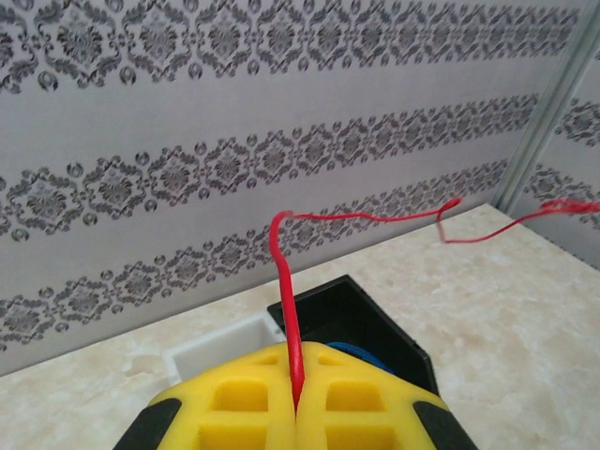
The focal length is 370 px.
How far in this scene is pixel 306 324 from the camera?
1.556 ft

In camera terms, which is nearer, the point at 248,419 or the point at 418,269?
the point at 248,419

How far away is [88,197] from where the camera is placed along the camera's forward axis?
1.162 ft

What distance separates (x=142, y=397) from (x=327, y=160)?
1.184 ft

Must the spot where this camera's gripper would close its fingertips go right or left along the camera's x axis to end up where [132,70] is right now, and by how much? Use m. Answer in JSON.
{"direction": "left", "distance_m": 0.139}

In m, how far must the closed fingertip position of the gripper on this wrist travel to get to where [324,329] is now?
0.417

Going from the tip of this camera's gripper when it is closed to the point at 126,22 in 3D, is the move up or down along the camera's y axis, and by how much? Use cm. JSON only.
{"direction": "up", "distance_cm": 19.9}

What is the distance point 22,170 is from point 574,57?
0.832m

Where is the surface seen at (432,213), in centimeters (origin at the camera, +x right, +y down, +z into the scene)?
(26.9, -2.9, 71.3)

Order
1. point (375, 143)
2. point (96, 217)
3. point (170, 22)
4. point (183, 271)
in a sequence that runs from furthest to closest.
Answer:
1. point (375, 143)
2. point (183, 271)
3. point (96, 217)
4. point (170, 22)

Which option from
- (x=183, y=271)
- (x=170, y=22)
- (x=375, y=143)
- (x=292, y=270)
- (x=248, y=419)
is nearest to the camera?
(x=248, y=419)

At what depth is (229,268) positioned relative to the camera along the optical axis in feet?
1.666

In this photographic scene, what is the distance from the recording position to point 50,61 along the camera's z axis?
281mm

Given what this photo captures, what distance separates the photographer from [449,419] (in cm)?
6.0

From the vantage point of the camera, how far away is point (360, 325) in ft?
1.527

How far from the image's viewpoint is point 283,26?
1.189 ft

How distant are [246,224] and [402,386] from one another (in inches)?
16.54

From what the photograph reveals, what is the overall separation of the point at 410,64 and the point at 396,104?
53mm

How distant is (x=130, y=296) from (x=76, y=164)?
7.15 inches

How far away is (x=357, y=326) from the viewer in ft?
1.550

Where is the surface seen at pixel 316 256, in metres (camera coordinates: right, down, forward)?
(0.036, 0.046, 0.595)

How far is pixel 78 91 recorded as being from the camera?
301 mm

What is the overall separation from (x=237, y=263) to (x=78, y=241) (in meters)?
0.202

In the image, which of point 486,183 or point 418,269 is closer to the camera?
point 418,269

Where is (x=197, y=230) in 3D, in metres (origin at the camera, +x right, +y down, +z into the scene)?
(-0.116, 0.002, 0.444)

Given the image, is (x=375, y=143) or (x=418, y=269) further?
(x=418, y=269)

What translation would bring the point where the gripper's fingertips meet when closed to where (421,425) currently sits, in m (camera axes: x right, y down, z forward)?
(0.020, -0.003, -0.035)
